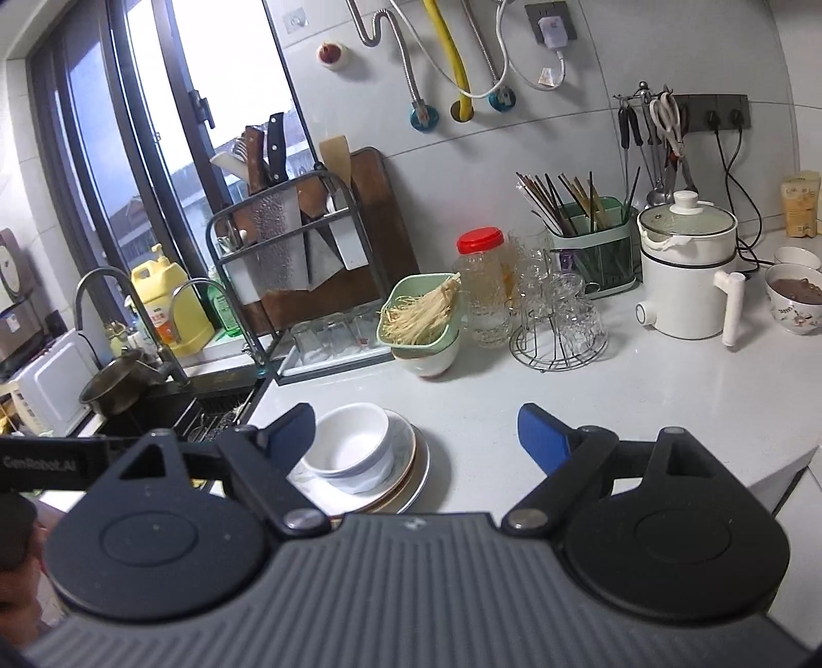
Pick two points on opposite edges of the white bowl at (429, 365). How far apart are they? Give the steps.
True span: about 9.4 cm
Edge pixels: (400, 365), (458, 352)
Span in pixels = sqrt((458 - 400)^2 + (365 - 352)^2) = 59 px
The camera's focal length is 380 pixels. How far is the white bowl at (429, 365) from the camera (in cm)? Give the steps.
Depth = focal length * true span / span in pixels = 380 * 9.4 / 59 = 60.5 cm
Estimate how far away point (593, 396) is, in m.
0.482
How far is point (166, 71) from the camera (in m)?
0.721
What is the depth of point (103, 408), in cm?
84.5
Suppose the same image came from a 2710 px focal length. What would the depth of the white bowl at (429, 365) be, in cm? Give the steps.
Depth = focal length * true span / span in pixels = 2710 * 9.4 / 59 = 431.8 cm
